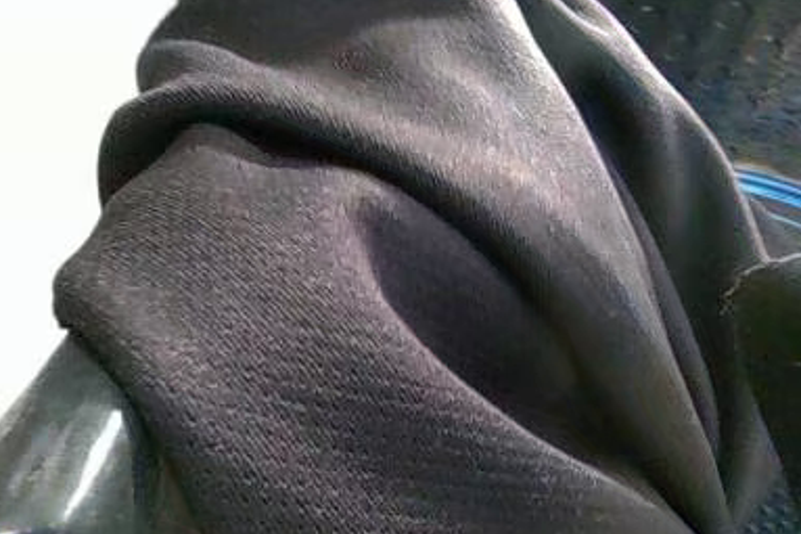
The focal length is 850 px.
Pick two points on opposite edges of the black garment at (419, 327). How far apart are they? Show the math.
True size ≈ 8.6 cm
Edge pixels: (113, 123), (728, 533)
Size in the image = √((728 − 113)² + (533 − 123)²) = 739 px
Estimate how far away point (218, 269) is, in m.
0.07
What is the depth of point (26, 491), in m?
0.06
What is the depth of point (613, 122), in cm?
12.5
